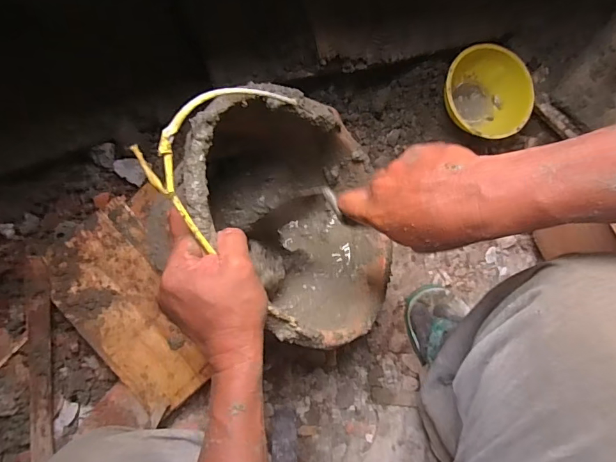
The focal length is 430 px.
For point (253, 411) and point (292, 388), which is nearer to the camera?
point (253, 411)

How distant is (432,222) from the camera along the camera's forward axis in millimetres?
324

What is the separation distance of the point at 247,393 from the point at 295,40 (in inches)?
17.50

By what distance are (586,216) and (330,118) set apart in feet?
0.859

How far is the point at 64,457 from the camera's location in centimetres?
35.0

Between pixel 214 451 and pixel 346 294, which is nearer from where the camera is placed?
pixel 214 451

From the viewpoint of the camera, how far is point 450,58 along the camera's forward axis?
2.137ft

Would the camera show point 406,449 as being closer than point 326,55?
No

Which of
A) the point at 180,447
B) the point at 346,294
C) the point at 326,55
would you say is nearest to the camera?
the point at 180,447

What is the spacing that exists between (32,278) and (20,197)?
4.29 inches

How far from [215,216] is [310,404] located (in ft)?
1.028

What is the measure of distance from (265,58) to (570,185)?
419mm

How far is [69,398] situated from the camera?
580 millimetres

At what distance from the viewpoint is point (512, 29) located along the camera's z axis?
675 mm

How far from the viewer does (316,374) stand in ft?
2.146

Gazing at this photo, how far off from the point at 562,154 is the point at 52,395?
2.065 feet

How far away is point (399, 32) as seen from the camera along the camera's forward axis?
61.6 cm

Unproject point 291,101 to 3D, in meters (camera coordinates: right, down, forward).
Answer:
(-0.016, -0.128, 0.419)

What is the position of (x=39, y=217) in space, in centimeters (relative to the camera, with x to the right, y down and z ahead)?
(-35.5, -1.9, 56.3)

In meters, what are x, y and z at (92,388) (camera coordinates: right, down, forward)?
(-0.288, 0.208, 0.589)

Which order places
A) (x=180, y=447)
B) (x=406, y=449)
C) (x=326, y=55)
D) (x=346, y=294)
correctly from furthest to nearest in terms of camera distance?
(x=406, y=449), (x=326, y=55), (x=346, y=294), (x=180, y=447)

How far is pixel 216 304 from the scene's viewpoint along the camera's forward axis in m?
0.322

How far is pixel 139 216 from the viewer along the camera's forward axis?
1.871ft
